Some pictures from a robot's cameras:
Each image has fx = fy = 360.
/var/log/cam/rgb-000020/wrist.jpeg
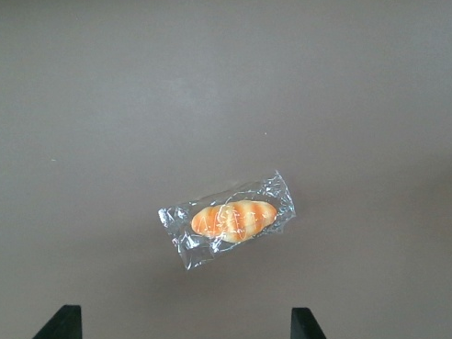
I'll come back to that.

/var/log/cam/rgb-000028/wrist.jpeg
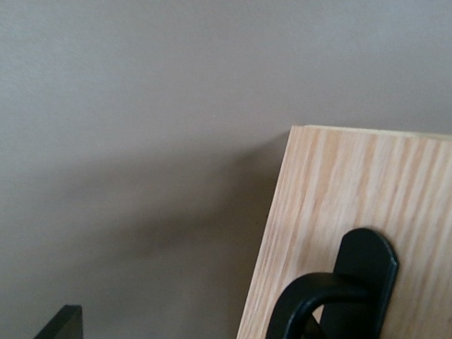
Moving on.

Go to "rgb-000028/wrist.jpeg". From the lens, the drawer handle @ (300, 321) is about 0.133 m away.
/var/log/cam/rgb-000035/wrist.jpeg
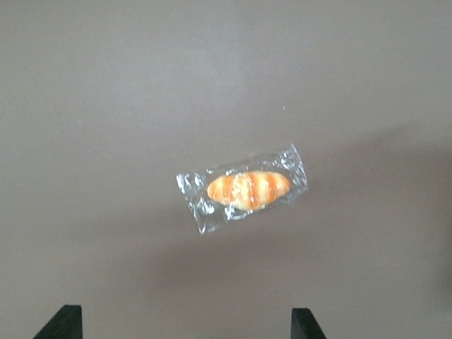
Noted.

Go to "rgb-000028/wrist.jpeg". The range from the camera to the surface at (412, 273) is 0.131 m.
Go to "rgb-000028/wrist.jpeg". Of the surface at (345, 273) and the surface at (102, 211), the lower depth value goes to the surface at (345, 273).
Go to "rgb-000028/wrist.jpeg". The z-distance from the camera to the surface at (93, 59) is 0.315 m.
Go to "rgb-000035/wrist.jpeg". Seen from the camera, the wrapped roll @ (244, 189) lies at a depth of 0.579 m.
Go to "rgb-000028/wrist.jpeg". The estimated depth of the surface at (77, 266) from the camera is 0.346 m.
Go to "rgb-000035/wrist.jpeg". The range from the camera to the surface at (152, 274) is 0.615 m.
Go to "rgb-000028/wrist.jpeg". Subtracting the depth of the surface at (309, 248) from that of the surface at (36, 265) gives 0.144 m.
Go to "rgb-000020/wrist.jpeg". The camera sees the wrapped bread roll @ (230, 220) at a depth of 0.552 m.
